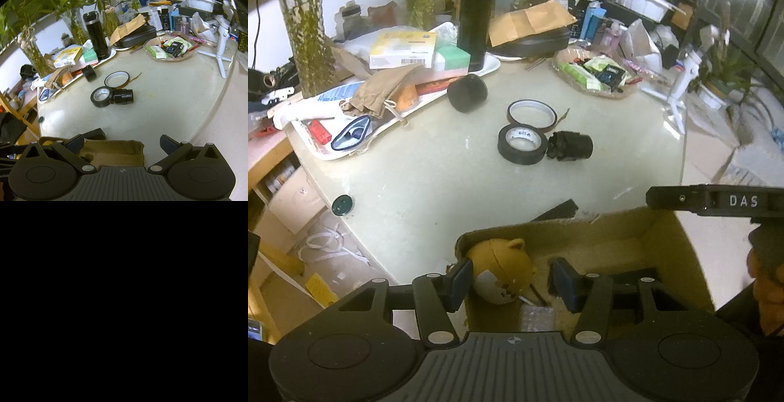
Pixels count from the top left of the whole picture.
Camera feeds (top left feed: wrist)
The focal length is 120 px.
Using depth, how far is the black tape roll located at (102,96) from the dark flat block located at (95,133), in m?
0.144 m
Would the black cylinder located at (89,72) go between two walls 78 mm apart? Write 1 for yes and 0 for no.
1
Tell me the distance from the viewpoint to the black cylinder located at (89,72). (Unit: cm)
39.3 cm
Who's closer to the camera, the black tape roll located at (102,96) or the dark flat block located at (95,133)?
The dark flat block
